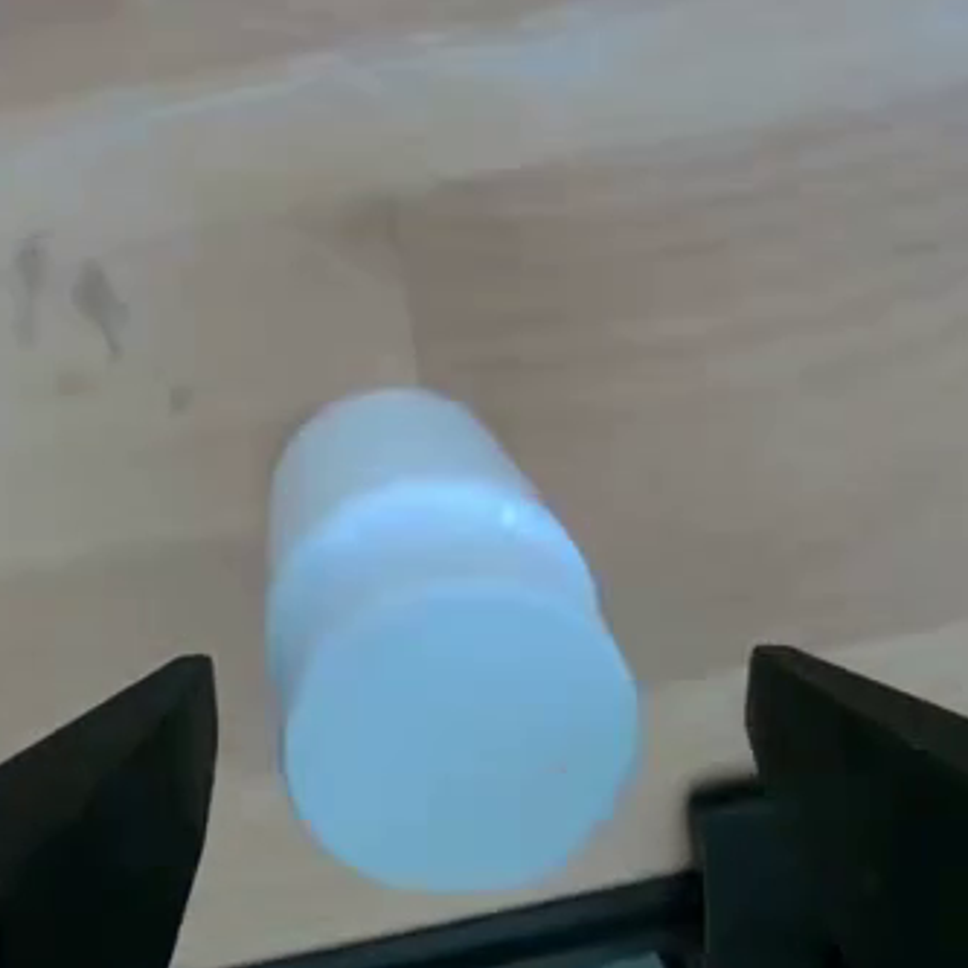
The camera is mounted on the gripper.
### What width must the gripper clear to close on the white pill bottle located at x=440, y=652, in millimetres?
Around 34 mm

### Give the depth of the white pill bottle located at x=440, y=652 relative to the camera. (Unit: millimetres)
Around 89 mm

